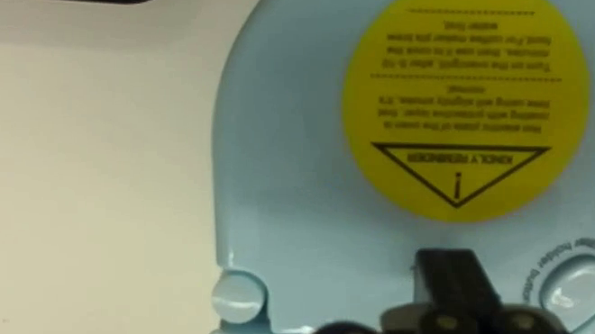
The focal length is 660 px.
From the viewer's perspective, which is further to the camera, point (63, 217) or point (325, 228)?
point (63, 217)

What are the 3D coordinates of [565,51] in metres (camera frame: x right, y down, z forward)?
(0.069, -0.030, 0.171)

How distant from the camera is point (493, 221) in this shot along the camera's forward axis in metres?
0.179

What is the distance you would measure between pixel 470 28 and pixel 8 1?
0.298 metres

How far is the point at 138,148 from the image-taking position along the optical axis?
0.390 m

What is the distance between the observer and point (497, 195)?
0.178 m

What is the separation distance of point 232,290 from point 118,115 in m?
0.227

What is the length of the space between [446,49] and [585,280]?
0.074 meters

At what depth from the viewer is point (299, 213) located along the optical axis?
18.2 cm

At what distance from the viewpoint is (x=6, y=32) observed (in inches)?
15.08

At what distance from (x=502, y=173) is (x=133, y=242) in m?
0.275

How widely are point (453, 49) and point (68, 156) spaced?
283 mm

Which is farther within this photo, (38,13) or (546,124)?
(38,13)

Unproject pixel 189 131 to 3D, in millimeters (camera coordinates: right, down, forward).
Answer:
(-62, -20, 387)

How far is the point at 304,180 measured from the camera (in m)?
0.180

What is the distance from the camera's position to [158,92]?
38.5 centimetres

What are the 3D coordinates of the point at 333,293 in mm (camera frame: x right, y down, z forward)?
(10, 36, 185)

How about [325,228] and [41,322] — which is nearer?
[325,228]

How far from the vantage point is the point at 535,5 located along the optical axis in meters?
0.169

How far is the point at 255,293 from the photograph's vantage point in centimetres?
18.6

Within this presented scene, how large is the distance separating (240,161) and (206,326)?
0.823ft

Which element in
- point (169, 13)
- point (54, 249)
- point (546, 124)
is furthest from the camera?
point (54, 249)

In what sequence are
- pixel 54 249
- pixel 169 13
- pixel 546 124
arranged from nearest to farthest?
pixel 546 124 → pixel 169 13 → pixel 54 249
